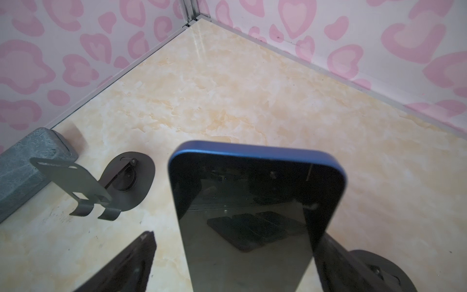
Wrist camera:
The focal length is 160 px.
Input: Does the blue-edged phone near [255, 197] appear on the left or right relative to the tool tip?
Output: Should be right.
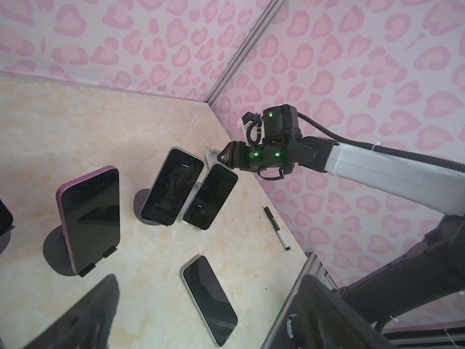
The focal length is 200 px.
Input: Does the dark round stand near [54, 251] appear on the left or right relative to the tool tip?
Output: Should be left.
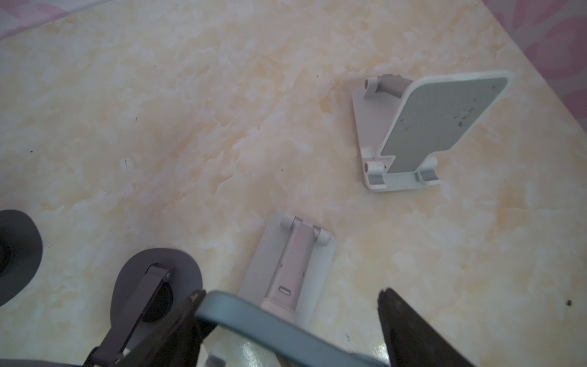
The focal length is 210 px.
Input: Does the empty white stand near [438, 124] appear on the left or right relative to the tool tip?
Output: Should be right.
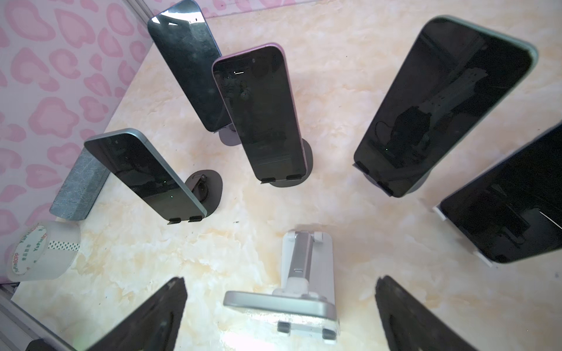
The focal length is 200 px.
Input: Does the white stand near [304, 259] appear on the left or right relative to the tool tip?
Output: Should be right.
